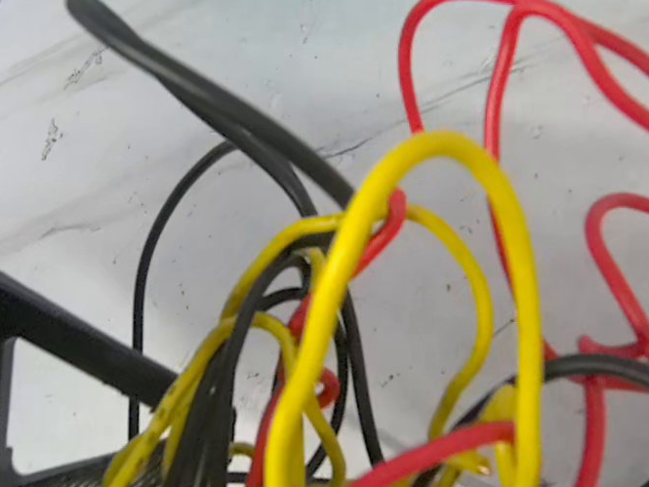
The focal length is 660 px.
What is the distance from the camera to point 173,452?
0.143m

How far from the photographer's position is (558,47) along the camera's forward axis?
24.3 cm

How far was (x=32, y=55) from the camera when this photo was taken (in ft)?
1.490

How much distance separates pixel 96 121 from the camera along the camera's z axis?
1.255ft

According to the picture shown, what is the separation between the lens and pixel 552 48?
244 mm

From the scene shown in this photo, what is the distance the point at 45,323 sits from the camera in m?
0.157

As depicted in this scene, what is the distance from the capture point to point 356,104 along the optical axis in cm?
28.2

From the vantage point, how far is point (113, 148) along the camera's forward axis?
0.362 meters

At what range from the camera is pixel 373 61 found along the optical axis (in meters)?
0.285
